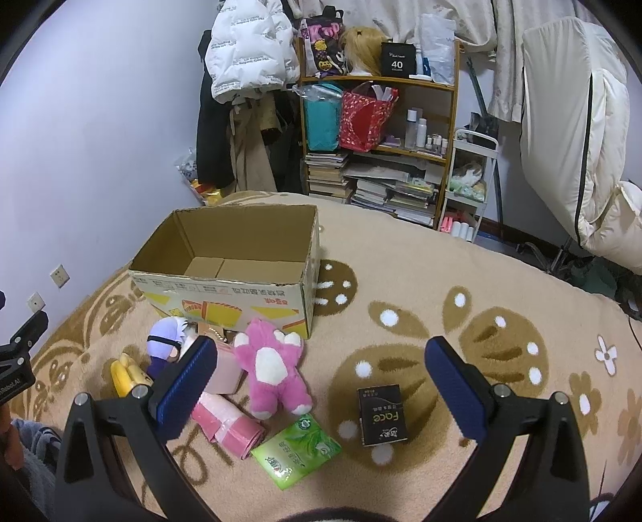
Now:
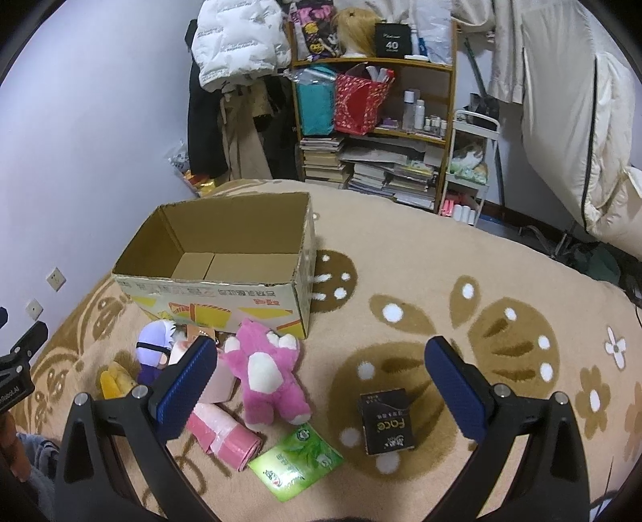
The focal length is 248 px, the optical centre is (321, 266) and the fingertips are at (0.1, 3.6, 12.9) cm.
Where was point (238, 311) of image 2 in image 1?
[249, 309]
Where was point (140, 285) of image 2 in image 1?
[157, 282]
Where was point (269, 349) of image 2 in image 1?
[276, 345]
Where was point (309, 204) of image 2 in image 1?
[316, 216]
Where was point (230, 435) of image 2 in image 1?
[235, 424]
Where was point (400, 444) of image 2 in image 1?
[394, 436]
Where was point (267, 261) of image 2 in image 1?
[275, 266]
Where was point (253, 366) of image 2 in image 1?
[260, 360]
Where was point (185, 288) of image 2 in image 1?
[201, 285]
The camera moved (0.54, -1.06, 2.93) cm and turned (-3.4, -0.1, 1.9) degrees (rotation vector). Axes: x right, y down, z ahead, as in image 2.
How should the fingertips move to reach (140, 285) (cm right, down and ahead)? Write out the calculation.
Same point in image 1: (157, 282)
Lens distortion: too large to triangulate
Estimated depth: about 22.9 cm
Right of the camera: about -20.9 cm
Down from the camera: about 2.2 cm
From the fingertips = (right, down, depth) - fingertips = (-20.9, 2.2, 22.9) - (0.1, 3.6, 12.9) = (-21.0, -1.4, 10.0) cm
Between the fingers? no
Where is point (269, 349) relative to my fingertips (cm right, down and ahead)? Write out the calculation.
Same point in image 1: (276, 345)
Lens distortion: small
Without the rotation = (276, 345) rotated by (3.4, 0.1, -1.9) degrees = (280, 330)
Disparity in y = 330 - 349 = -19 px
Pixels from centre = 330 - 266 = 64 px
Depth = (focal length * move down - pixels from centre * move ahead) / disparity = (248 * (-1.06) - 64 * 2.93) / (-19) = (-262.88 - 187.52) / (-19) = -450.4 / (-19) = 23.7 cm
Right of the camera: about -5.2 cm
Down from the camera: about 8.4 cm
From the fingertips = (right, down, depth) - fingertips = (-5.2, 8.4, 23.7) - (0.1, 3.6, 12.9) = (-5.3, 4.8, 10.8) cm
Between the fingers? no
